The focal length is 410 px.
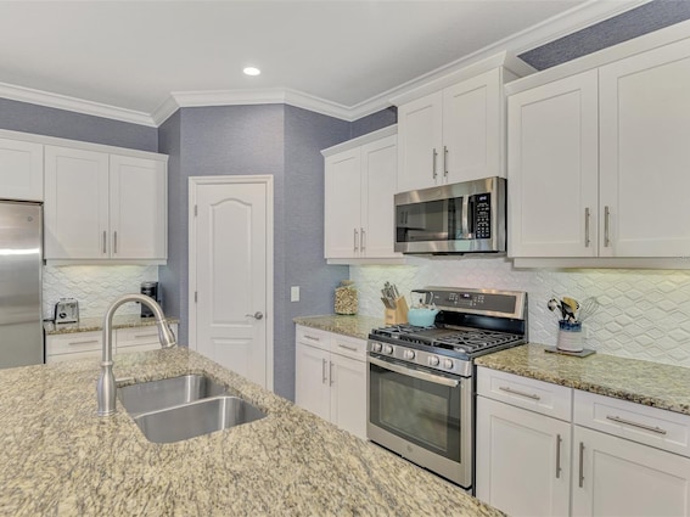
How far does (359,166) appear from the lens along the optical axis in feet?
10.9

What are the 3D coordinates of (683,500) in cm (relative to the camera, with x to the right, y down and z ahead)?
(119, 86, 150)

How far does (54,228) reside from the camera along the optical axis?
317cm

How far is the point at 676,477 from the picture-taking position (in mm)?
1520

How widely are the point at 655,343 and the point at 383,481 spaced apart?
183 centimetres

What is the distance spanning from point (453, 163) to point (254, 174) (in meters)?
1.68

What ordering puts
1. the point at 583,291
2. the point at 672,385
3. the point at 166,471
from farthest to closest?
the point at 583,291 → the point at 672,385 → the point at 166,471

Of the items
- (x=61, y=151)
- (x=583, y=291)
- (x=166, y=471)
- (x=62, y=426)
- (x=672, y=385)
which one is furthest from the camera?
(x=61, y=151)

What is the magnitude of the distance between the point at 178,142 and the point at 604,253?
126 inches

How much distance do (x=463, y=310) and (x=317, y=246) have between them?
1414 mm

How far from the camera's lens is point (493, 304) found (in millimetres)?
2669

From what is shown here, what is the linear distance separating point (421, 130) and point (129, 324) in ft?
8.70

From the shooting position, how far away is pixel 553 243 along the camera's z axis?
2.16 m

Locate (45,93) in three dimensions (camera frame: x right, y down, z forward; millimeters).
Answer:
(-2462, -1361, 3315)

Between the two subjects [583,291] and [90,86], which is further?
[90,86]

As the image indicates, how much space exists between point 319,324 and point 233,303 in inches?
30.8

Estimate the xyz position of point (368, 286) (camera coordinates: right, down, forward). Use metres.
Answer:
(0.20, 0.25, 3.66)

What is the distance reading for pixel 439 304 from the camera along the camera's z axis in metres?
2.92

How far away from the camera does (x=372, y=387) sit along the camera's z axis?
267 cm

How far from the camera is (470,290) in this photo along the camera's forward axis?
2.81 metres

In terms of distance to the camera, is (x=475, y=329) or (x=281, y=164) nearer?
(x=475, y=329)

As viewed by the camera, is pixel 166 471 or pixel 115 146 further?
pixel 115 146

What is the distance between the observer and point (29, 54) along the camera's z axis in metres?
2.71
